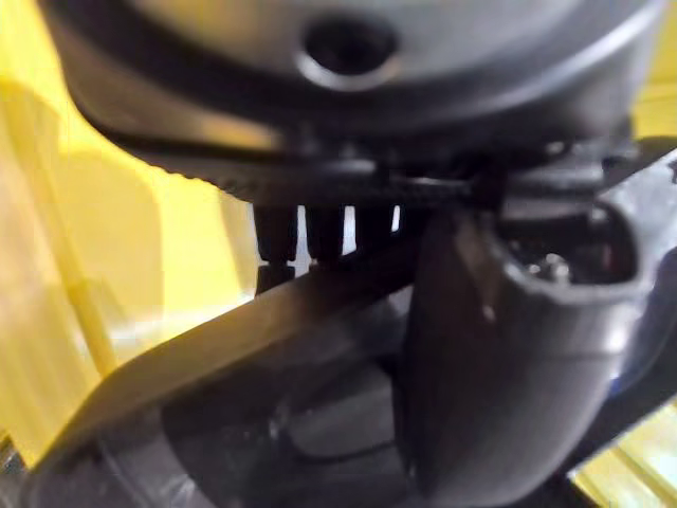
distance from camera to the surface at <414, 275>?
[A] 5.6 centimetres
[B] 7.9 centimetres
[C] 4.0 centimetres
B
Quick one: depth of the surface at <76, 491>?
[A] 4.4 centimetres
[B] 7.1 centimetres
B
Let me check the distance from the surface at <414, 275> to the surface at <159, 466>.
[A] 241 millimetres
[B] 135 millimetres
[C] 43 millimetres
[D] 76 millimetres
D
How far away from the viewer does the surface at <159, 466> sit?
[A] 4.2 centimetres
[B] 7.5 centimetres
B
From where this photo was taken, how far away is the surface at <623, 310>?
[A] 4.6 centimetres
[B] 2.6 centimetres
A
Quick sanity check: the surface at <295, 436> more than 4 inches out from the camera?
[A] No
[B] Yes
A
